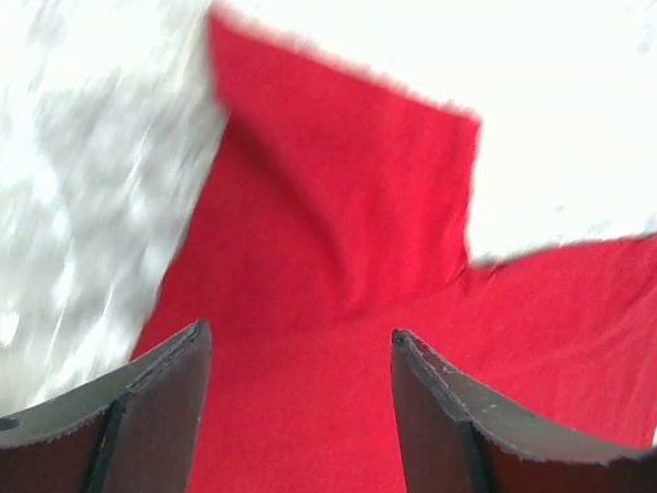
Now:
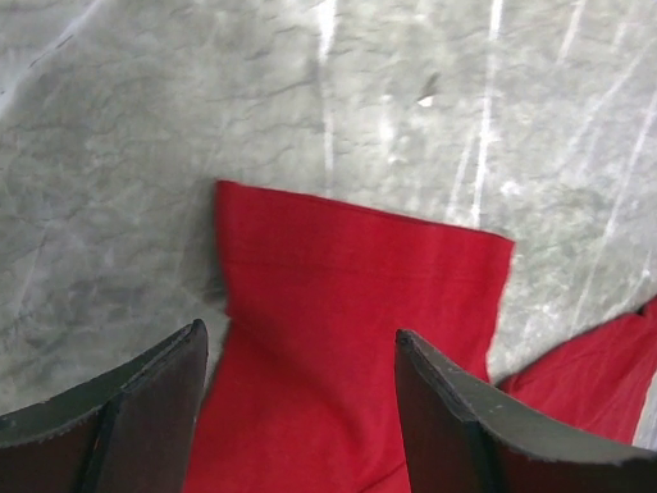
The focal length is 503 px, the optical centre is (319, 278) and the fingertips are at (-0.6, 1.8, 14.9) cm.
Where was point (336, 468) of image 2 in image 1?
[318, 288]
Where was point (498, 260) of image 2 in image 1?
[465, 137]
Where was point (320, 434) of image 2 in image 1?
[304, 250]
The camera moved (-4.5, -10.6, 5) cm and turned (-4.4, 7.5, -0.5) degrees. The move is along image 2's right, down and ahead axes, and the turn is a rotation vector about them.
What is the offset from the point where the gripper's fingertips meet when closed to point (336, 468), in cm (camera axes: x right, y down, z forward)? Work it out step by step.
Same point in image 1: (318, 288)
Lens distortion: small
Corrected for the turn = (318, 288) rotated by (4.4, -7.5, 0.5) degrees = (252, 249)
Disparity in y = 249 − 468 = -219 px
Pixels from centre = 249 − 278 = -29 px
Depth = (focal length × move down − pixels from centre × move ahead) ÷ disparity = (503 × (-10.6) − (-29) × 5) ÷ (-219) = (-5331.8 − (-145)) ÷ (-219) = -5186.8 ÷ (-219) = 23.7 cm
Right of the camera = (x − centre x) × depth ÷ focal length = (336 − 319) × 23.7 ÷ 503 = 0.8 cm
Down from the camera = (y − centre y) × depth ÷ focal length = (468 − 278) × 23.7 ÷ 503 = 9.0 cm
From the fingertips = (right, down, depth) − fingertips = (0.8, 9.0, 23.7) − (-0.6, 1.8, 14.9) = (1.4, 7.2, 8.8) cm
Between the fingers? no
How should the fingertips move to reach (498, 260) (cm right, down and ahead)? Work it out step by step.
Same point in image 1: (465, 137)
Lens distortion: small
Corrected for the turn = (465, 137) rotated by (4.4, -7.5, 0.5) degrees = (400, 100)
Disparity in y = 100 − 260 = -160 px
Pixels from centre = 100 − 278 = -178 px
Depth = (focal length × move down − pixels from centre × move ahead) ÷ disparity = (503 × (-10.6) − (-178) × 5) ÷ (-160) = (-5331.8 − (-890)) ÷ (-160) = -4441.8 ÷ (-160) = 27.8 cm
Right of the camera = (x − centre x) × depth ÷ focal length = (498 − 319) × 27.8 ÷ 503 = 9.9 cm
Down from the camera = (y − centre y) × depth ÷ focal length = (260 − 278) × 27.8 ÷ 503 = -1.0 cm
From the fingertips = (right, down, depth) − fingertips = (9.9, -1.0, 27.8) − (-0.6, 1.8, 14.9) = (10.5, -2.8, 12.9) cm
Between the fingers? no
